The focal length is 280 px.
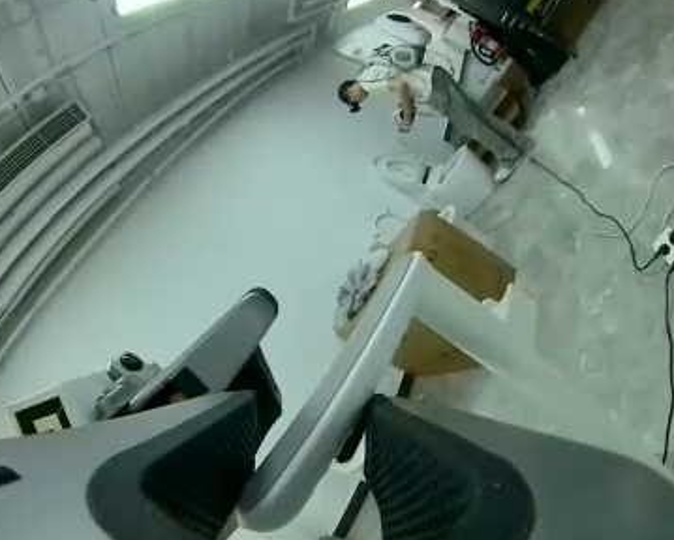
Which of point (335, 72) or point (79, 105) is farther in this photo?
point (335, 72)

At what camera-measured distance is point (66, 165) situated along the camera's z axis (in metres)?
1.201

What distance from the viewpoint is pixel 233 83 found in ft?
7.155

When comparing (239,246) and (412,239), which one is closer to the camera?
(412,239)

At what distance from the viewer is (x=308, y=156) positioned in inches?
95.98

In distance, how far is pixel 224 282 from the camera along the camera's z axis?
5.827ft

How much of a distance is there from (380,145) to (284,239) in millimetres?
1541

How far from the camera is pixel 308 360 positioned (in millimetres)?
1722

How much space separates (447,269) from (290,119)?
222.7 cm

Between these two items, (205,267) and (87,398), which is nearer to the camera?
(87,398)

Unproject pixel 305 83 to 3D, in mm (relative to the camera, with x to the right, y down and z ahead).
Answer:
(-340, -2221, 2963)

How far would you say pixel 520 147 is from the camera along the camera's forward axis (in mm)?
1906

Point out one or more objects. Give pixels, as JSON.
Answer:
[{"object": "dustpan", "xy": [348, 344]}]

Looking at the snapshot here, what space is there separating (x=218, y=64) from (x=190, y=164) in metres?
1.189

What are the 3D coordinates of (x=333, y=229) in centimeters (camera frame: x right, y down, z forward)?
(-2.7, -31.2, 217.2)

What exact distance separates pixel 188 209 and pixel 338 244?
1.174 meters

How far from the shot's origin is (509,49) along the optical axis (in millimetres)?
1966

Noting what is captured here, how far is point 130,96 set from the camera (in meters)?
1.578
